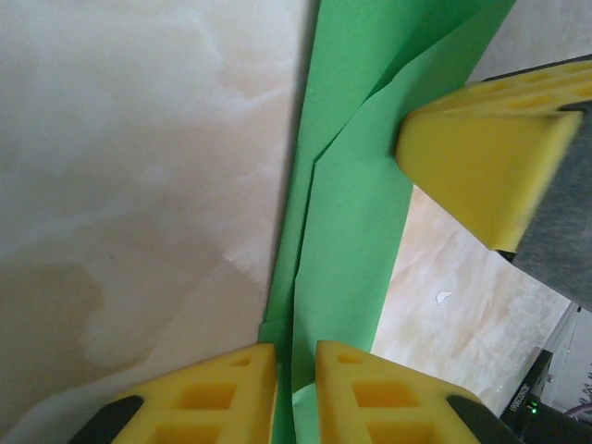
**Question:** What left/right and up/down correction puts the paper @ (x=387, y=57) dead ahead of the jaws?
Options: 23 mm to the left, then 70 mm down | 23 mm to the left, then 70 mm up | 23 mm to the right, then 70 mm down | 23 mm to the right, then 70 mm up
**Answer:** 23 mm to the right, then 70 mm up

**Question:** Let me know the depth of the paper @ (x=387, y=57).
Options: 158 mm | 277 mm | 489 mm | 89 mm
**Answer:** 89 mm

